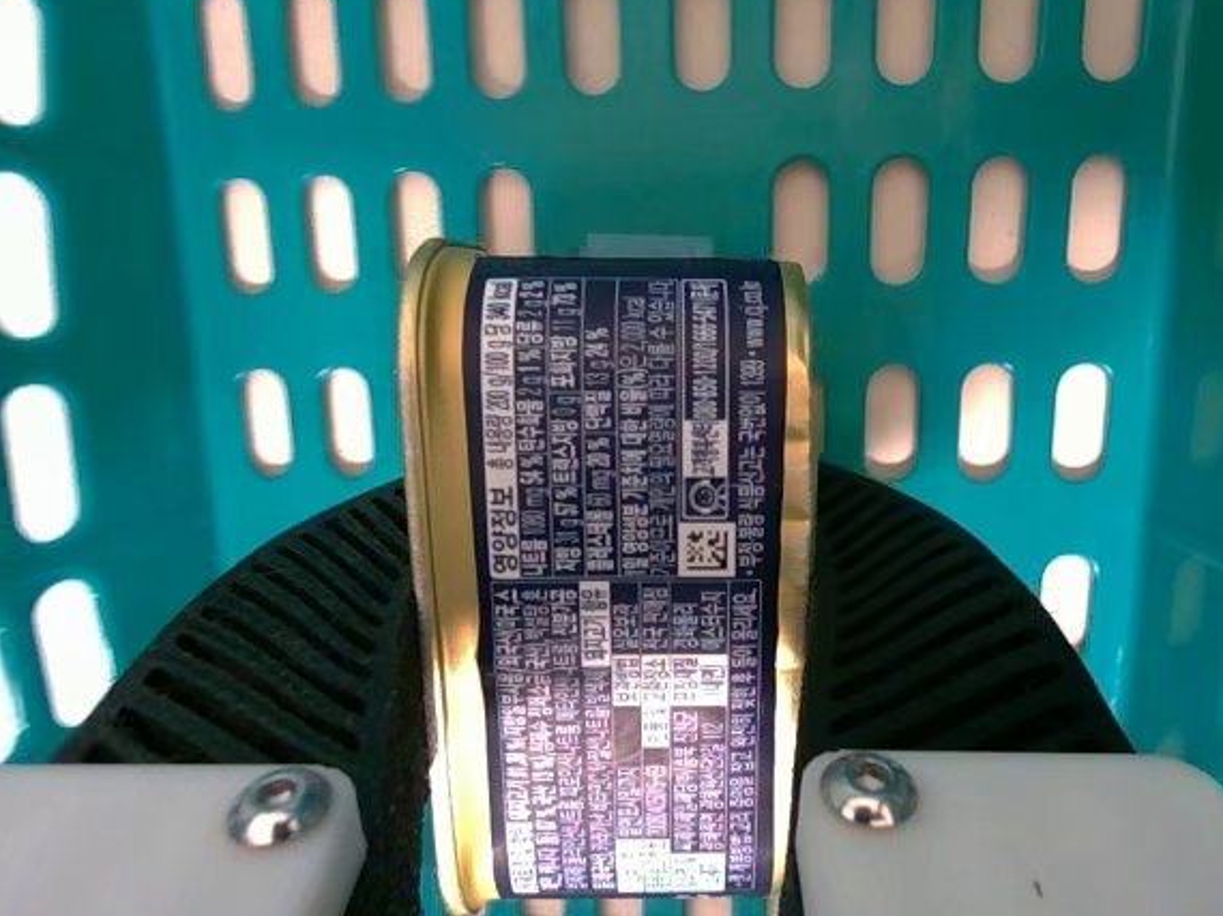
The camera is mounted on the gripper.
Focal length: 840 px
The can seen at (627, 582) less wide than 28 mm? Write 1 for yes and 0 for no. 0
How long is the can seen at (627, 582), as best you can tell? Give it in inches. 3.4
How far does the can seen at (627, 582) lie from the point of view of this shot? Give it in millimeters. 104
